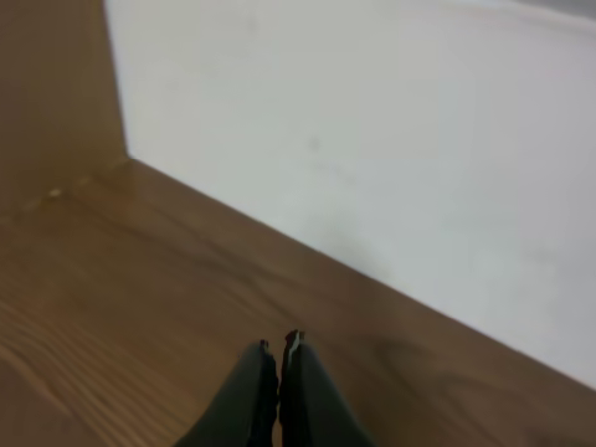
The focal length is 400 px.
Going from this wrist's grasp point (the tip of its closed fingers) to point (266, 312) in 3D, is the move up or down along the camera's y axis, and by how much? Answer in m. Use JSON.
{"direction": "down", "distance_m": 0.078}

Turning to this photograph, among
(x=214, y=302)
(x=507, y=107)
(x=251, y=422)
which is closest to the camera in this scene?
(x=251, y=422)

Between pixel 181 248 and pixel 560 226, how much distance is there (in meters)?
0.45

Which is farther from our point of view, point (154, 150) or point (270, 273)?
point (154, 150)

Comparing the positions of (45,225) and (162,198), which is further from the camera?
(162,198)

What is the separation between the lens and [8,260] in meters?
0.50

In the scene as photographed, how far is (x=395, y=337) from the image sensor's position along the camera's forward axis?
507 mm

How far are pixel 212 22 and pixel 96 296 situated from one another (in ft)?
1.19

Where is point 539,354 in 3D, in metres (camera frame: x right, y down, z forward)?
(0.294, 0.160, 0.498)

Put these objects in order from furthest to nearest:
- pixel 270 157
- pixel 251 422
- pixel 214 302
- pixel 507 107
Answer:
pixel 270 157 > pixel 214 302 > pixel 507 107 > pixel 251 422

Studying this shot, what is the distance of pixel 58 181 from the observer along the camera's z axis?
600 millimetres

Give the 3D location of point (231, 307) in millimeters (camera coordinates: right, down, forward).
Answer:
(-84, 105, 502)

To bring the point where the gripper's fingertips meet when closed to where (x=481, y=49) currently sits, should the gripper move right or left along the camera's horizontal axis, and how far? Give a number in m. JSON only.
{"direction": "right", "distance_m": 0.169}

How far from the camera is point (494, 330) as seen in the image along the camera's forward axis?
513 millimetres

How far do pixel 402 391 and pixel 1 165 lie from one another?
57.7 centimetres

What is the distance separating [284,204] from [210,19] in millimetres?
256

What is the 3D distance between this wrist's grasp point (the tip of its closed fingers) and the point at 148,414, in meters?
0.36

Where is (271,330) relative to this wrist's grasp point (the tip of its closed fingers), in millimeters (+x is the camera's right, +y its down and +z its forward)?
(-28, 96, 391)

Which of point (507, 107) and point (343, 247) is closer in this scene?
point (507, 107)

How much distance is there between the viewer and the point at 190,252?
1.833 feet

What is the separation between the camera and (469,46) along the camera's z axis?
37.1 cm

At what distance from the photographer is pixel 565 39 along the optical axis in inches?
13.19

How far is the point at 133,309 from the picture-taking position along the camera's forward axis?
477 mm

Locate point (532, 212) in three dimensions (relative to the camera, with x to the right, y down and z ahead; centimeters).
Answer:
(23.7, -1.1, 41.6)

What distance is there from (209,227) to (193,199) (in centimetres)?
7.2

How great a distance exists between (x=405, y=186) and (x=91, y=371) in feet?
1.31

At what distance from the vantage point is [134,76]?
1.949 feet
